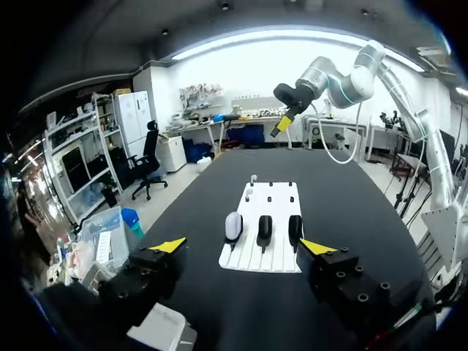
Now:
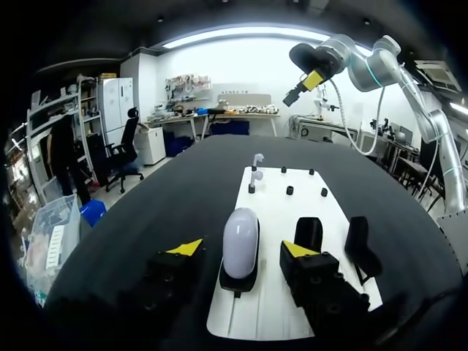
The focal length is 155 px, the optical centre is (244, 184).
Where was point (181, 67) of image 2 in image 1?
[193, 76]
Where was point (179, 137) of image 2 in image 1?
[198, 143]
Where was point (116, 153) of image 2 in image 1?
[140, 164]
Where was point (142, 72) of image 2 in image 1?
[155, 84]
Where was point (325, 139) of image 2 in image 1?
[337, 136]
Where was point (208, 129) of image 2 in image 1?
[224, 134]
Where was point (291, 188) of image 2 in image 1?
[270, 198]
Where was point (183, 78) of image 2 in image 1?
[196, 87]
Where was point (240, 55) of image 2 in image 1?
[247, 60]
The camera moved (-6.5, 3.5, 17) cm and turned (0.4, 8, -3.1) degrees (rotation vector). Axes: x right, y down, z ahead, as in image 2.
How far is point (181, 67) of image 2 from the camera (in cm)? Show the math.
In image 1: (193, 76)
Lens distortion: too large to triangulate
Estimated depth ≈ 251.7 cm
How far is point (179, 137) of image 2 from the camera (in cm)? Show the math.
In image 1: (198, 143)
Lens distortion: too large to triangulate
Estimated depth ≈ 289.9 cm
